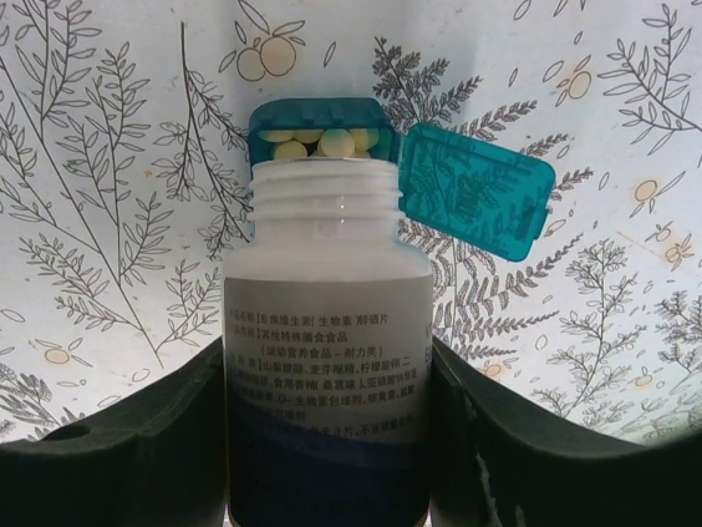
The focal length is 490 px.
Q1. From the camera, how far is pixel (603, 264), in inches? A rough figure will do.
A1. The camera depth at pixel (603, 264) is 8 inches.

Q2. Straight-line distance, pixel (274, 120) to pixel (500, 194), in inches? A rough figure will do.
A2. As the crow flies, pixel (274, 120) to pixel (500, 194) is 2 inches.

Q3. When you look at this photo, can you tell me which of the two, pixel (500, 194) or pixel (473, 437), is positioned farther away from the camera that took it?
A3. Of pixel (500, 194) and pixel (473, 437), the one with the larger depth is pixel (500, 194).

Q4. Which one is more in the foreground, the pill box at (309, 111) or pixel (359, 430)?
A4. In this photo, of the pill box at (309, 111) and pixel (359, 430), the one closer to the camera is pixel (359, 430).

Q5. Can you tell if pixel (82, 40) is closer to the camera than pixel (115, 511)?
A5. no

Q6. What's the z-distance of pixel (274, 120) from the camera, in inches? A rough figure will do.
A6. From the look of it, pixel (274, 120) is 5 inches from the camera.

